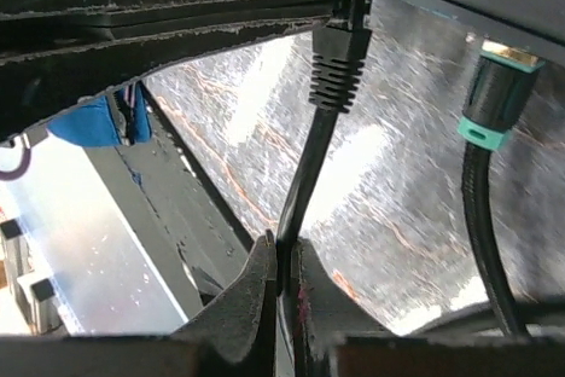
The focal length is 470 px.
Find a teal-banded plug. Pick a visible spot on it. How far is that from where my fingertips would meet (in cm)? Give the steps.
Where the fingertips would meet: pixel (286, 249), depth ≈ 14.9 cm
Teal-banded plug: pixel (507, 70), depth ≈ 10.3 cm
Ahead = object depth - fingertip depth = 10.3 - 14.9 = -4.6 cm
Right of the fingertips ≈ 4.9 cm
Down from the fingertips ≈ -4.6 cm
Straight-line distance = √(ahead² + right² + down²) = √((-4.6)² + 4.9² + (-4.6)²) = 8.1 cm
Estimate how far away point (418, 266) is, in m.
0.17
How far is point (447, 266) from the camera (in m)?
0.16
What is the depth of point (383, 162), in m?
0.16
